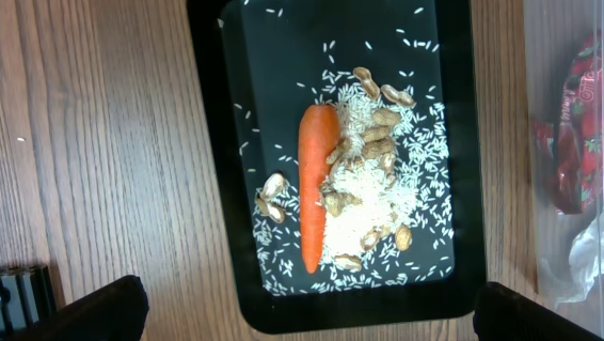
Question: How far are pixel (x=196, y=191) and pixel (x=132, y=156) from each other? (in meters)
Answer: The distance is about 0.062 meters.

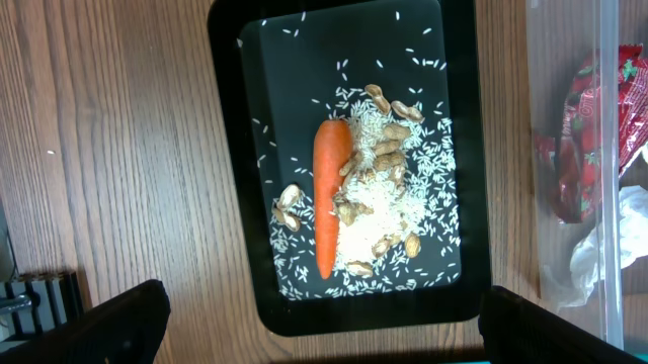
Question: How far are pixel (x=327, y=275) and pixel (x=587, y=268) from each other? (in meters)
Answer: The distance is about 0.212 meters.

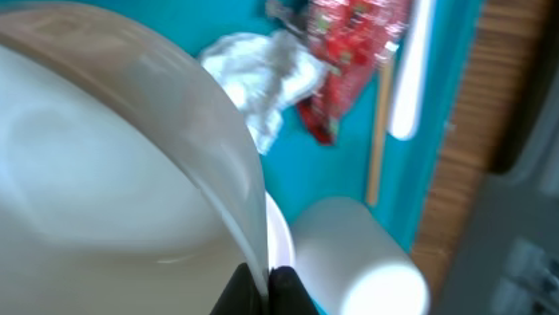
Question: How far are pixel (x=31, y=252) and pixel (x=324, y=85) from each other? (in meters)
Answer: The distance is about 0.170 meters.

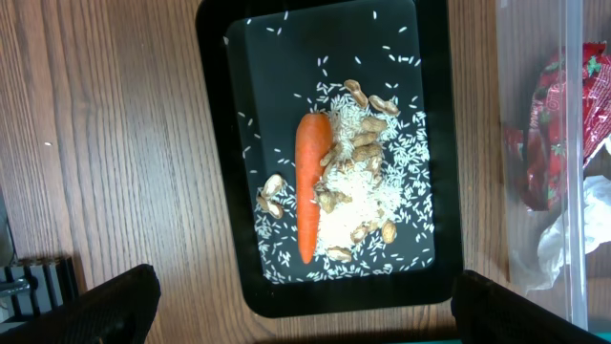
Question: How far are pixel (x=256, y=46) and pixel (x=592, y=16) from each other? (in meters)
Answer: The distance is about 0.281 meters.

